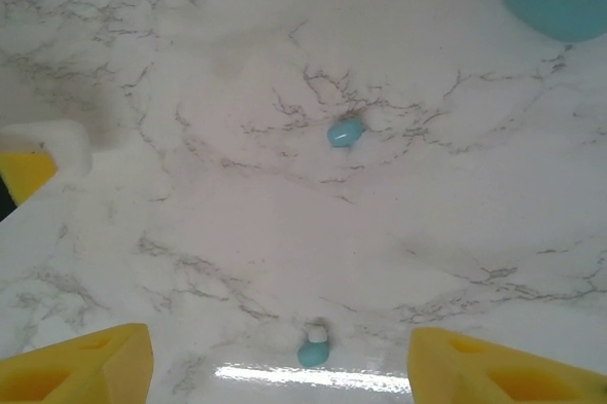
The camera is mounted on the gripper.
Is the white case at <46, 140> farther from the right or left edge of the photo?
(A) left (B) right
(B)
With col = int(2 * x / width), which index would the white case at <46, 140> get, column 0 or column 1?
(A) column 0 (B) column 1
(A)
